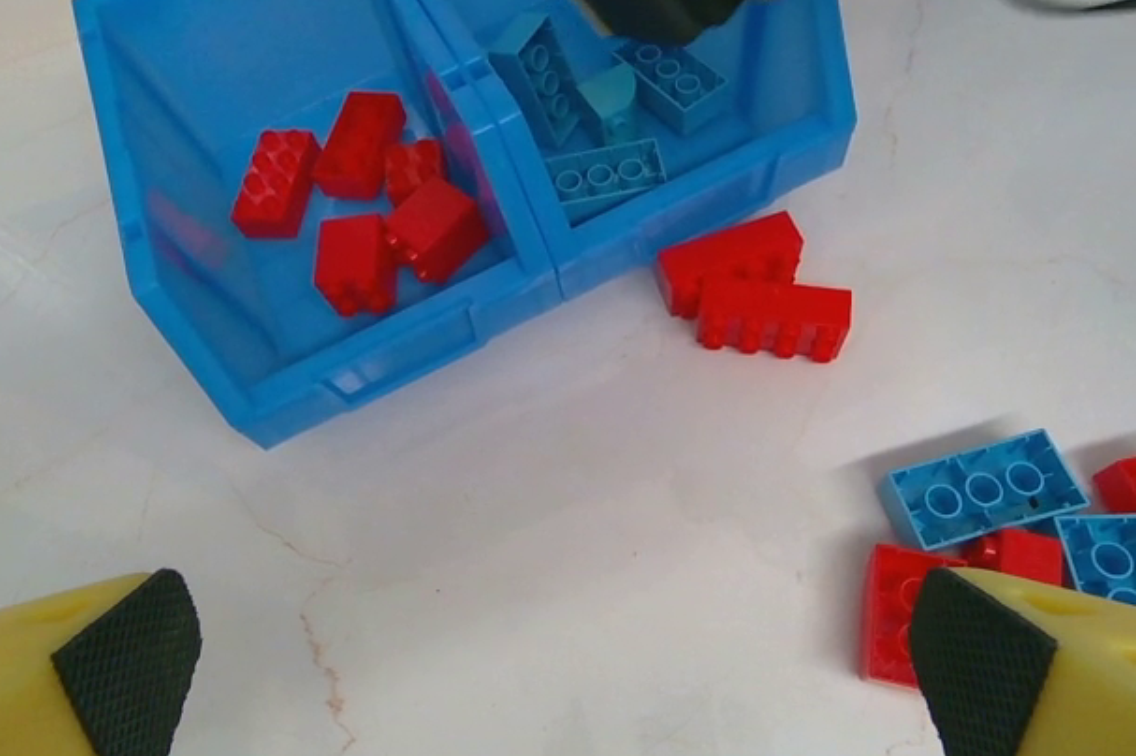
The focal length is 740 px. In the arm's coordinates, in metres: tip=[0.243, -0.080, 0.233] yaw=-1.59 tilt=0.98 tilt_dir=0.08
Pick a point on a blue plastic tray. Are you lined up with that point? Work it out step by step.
Blue plastic tray: at (390, 356)
Where the gripper would land if lowered vertically: (631, 705)
Offset right in the image ≈ -0.094 m
Offset up in the image ≈ 0.135 m
Image right, in the arm's axes = (cos(yaw), sin(yaw)) = (cos(-1.59), sin(-1.59)) = (-0.019, -1.000)
Image up, in the arm's axes = (-sin(yaw), cos(yaw)) = (1.000, -0.019)
Move = offset right × image right + offset up × image up = -0.094 × (-0.019, -1.000) + 0.135 × (1.000, -0.019) = (0.137, 0.091) m
New position = tip + move = (0.243, -0.080) + (0.137, 0.091) = (0.380, 0.011) m
Length of the move = √(0.137² + 0.091²) = 0.164 m
Lined up (within 0.02 m)? 0.164 ≥ 0.02, so no
